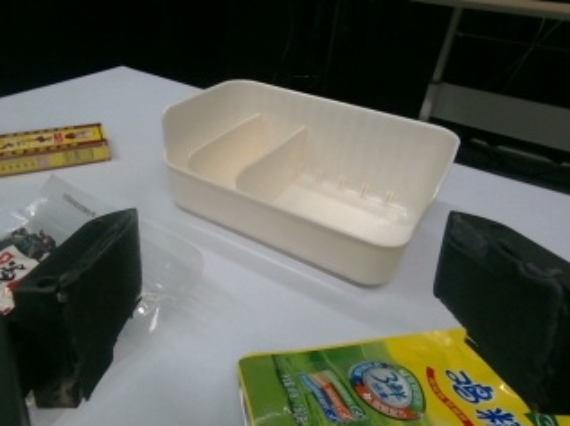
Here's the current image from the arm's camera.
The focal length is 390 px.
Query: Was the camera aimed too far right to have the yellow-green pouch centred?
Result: no
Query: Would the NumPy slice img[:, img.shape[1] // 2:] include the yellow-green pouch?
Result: yes
